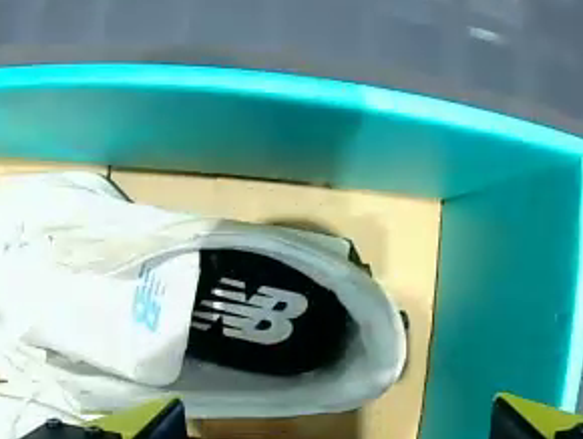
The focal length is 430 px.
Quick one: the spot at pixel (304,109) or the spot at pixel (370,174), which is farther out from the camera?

the spot at pixel (370,174)

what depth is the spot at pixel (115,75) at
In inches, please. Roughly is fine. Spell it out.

five inches

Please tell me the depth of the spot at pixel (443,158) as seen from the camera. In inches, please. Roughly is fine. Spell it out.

seven inches

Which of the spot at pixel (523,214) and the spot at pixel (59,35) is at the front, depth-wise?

the spot at pixel (523,214)

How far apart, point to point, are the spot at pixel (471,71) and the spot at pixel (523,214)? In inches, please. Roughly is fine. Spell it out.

six inches

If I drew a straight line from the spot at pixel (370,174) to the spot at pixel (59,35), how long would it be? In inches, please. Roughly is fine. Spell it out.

ten inches

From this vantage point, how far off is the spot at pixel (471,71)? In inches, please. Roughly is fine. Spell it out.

eleven inches

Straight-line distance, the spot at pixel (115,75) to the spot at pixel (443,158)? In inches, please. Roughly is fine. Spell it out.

five inches

